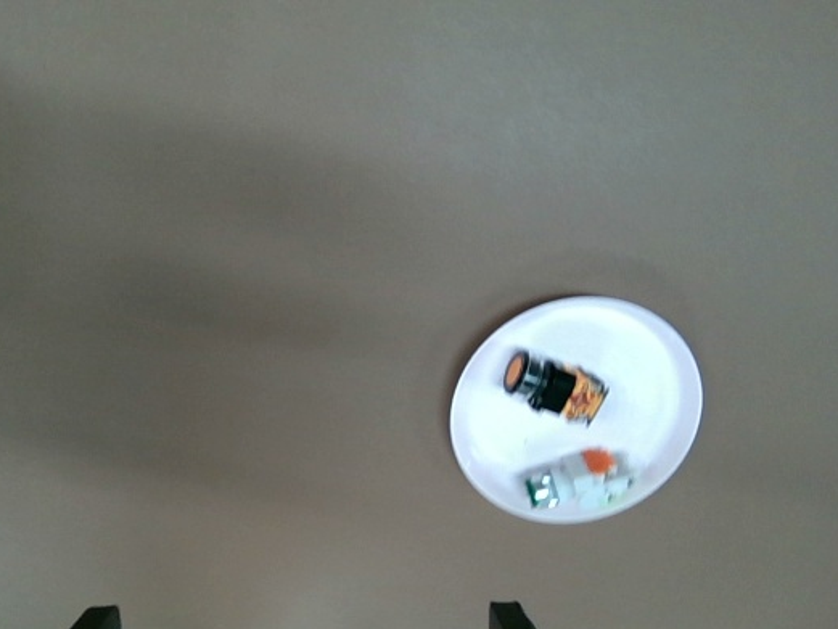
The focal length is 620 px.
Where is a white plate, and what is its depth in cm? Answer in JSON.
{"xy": [649, 419], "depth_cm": 47.5}
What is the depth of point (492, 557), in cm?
53.9
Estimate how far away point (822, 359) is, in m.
0.45
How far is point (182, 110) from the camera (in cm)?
42.2
